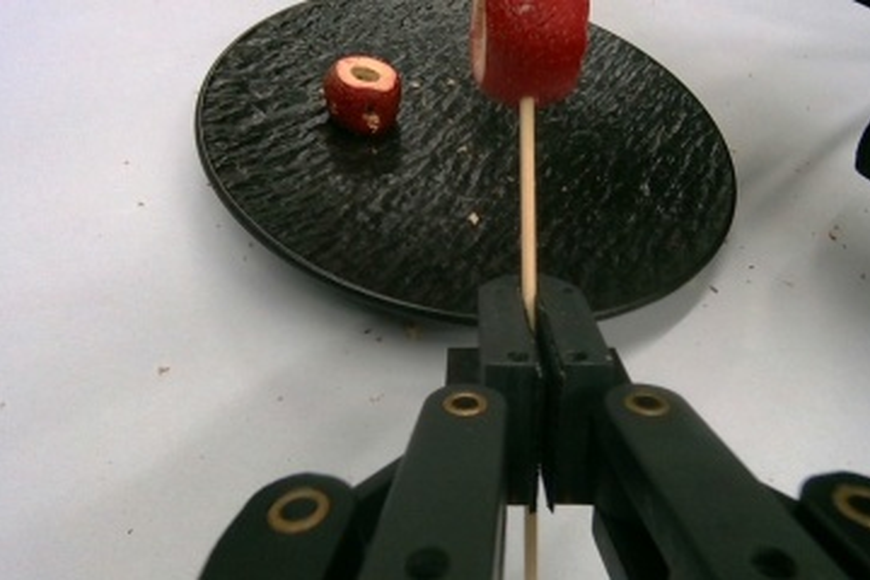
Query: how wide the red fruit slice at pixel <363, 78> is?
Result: 1.1 inches
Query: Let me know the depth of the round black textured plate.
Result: 7.2 inches
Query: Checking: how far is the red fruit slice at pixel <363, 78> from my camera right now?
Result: 8.0 inches
